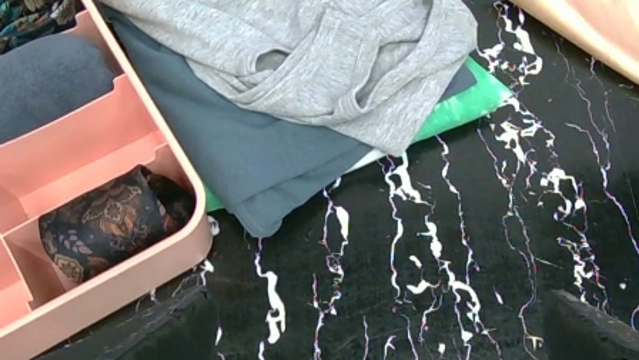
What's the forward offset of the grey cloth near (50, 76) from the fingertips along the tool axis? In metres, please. About 0.220 metres, forward only.
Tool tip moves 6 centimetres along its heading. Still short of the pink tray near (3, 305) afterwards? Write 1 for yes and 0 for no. 1
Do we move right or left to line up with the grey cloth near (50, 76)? It's left for the grey cloth near (50, 76).
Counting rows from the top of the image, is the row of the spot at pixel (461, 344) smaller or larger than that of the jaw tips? The row number is larger for the spot at pixel (461, 344).
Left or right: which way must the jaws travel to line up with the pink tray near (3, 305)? The answer is left.
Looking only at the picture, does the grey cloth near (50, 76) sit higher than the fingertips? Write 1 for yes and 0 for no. 1.
